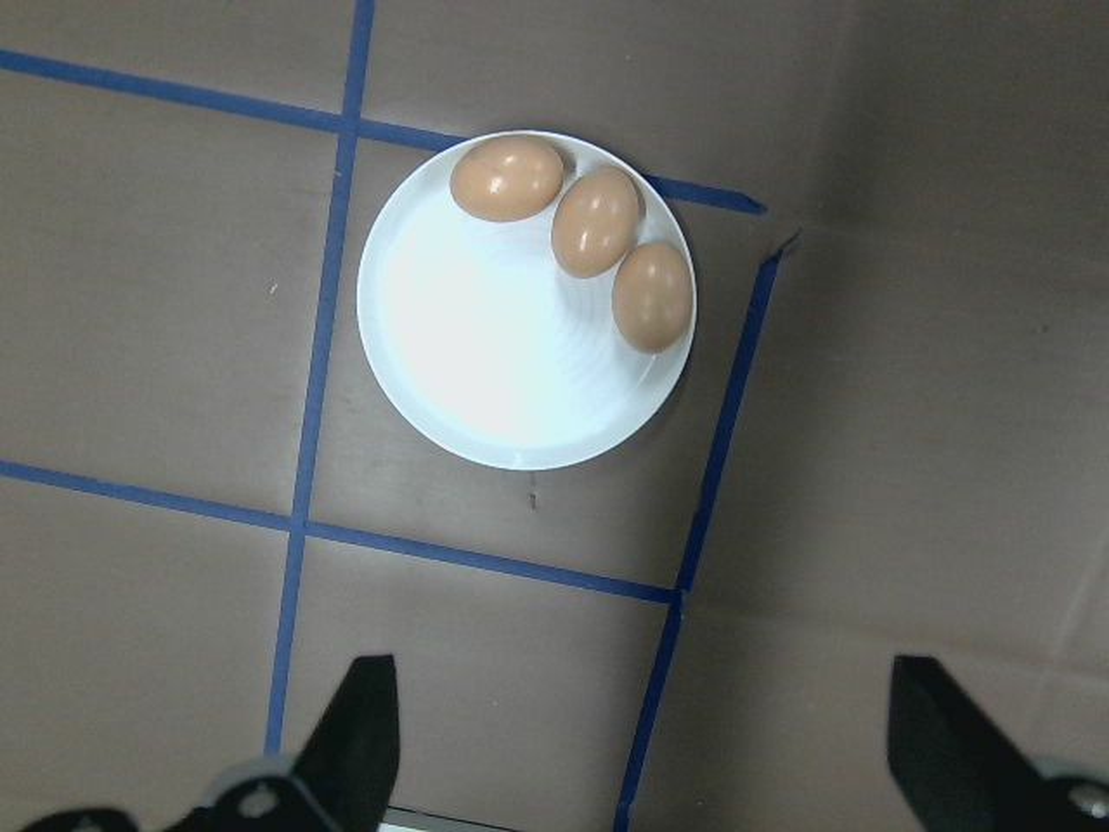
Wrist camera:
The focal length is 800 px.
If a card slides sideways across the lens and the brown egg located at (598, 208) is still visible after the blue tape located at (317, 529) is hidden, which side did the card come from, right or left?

Left.

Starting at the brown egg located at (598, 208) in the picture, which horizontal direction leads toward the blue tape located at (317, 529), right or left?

Left.

